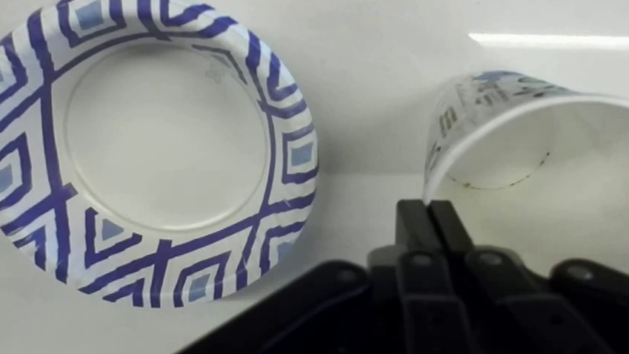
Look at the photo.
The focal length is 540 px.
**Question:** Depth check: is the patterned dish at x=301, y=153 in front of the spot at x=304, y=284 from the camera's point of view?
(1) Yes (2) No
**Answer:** 2

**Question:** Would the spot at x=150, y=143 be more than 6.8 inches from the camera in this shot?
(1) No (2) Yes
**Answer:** 2

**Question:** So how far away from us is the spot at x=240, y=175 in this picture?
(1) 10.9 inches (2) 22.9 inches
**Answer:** 1

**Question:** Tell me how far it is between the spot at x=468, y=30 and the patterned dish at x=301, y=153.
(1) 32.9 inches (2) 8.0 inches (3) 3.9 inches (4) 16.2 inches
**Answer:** 3

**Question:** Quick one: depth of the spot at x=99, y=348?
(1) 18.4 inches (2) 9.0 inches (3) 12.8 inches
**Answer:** 3

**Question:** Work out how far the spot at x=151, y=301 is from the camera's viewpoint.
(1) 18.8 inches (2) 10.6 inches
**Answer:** 2

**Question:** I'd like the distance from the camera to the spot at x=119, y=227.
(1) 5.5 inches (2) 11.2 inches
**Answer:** 2

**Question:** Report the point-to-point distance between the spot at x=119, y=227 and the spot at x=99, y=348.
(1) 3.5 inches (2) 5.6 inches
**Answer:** 1

